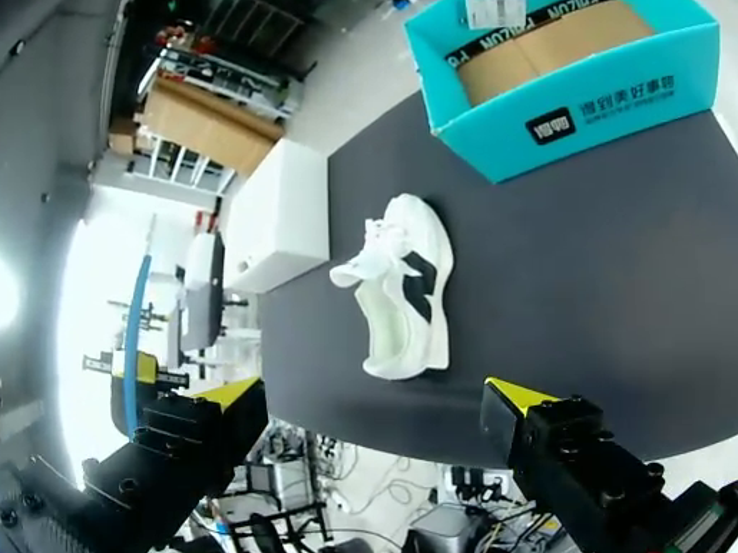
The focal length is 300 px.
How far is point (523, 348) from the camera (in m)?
0.354
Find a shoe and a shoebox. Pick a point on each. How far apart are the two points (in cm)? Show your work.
Shoe: at (396, 291), depth: about 40.0 cm
Shoebox: at (589, 95), depth: about 22.0 cm
Difference in the image plane: about 29.2 cm
Depth difference = 40.0 - 22.0 = 18.0 cm
Distance = sqrt(difference in the image plane^2 + depth difference^2) = sqrt(29.2^2 + 18.0^2) = 34.3 cm
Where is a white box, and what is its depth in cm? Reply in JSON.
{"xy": [280, 211], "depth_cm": 61.9}
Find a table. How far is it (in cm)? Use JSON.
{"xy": [605, 270], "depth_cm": 28.9}
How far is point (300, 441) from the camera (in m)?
1.852
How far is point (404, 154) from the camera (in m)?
0.565
